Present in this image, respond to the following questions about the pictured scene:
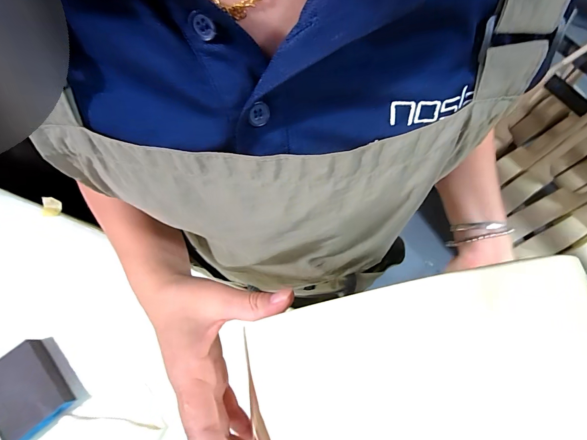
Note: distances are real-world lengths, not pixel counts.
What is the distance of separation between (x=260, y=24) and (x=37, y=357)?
0.48m

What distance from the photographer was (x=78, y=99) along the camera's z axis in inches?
6.27

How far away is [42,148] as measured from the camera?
0.568 feet

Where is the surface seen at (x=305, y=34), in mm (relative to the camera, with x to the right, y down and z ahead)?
(5, -66, 113)

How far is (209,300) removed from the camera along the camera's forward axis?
0.705 feet

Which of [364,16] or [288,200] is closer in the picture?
[364,16]

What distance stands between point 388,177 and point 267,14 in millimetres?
92

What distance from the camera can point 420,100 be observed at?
0.14m

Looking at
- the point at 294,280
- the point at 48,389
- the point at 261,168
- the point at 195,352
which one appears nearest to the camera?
the point at 261,168

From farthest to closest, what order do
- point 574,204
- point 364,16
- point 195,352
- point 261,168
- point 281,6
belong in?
1. point 574,204
2. point 195,352
3. point 261,168
4. point 281,6
5. point 364,16

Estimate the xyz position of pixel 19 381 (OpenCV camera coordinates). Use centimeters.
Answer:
(-32.6, 19.3, 40.3)

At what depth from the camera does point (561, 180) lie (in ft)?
3.56

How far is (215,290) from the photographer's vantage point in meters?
0.22

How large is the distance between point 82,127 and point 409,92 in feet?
0.52

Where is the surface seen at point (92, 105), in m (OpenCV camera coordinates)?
(-0.098, -0.056, 0.162)

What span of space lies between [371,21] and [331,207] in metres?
0.09

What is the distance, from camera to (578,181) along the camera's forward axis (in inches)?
40.82

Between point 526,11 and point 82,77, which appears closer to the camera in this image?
point 526,11

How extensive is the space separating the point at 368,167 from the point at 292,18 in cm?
7.3

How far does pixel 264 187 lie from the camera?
0.16 m

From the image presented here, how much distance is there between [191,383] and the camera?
188 millimetres

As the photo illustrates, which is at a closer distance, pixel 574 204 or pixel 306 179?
pixel 306 179

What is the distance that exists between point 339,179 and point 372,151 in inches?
0.83
